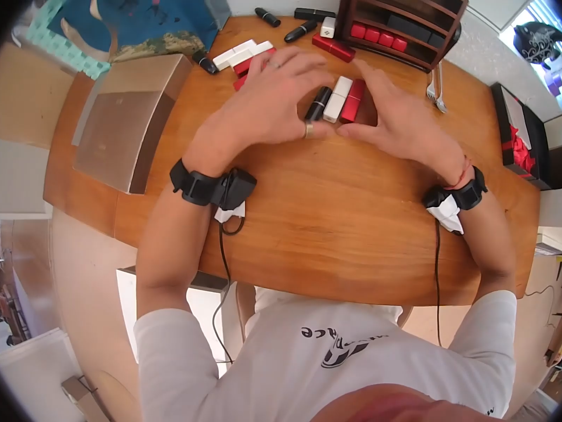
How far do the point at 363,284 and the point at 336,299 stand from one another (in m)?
0.047

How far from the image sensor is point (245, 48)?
0.924ft

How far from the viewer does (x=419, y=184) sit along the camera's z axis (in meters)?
0.276

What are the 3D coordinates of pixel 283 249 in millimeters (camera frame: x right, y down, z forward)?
(3, 53, 294)

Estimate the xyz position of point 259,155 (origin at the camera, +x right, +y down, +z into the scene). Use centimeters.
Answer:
(-3.2, -8.0, 30.5)

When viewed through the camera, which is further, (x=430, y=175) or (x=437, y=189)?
(x=430, y=175)

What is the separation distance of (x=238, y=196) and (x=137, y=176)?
18.6cm

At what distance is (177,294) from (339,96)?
352mm

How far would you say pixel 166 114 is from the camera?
0.303 meters

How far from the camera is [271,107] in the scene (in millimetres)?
208

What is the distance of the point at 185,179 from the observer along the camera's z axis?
21.1 centimetres

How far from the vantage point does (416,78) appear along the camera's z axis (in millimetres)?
275

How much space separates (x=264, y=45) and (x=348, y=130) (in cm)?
20.4

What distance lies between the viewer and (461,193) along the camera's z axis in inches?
8.04

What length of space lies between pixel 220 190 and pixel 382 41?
12.79 inches

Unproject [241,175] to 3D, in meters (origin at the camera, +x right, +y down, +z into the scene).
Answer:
(-0.046, -0.041, 0.249)

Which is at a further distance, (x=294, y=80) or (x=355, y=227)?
(x=355, y=227)

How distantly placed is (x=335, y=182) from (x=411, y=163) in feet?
0.413

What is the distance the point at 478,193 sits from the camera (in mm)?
190

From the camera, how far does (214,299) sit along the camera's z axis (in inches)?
19.97
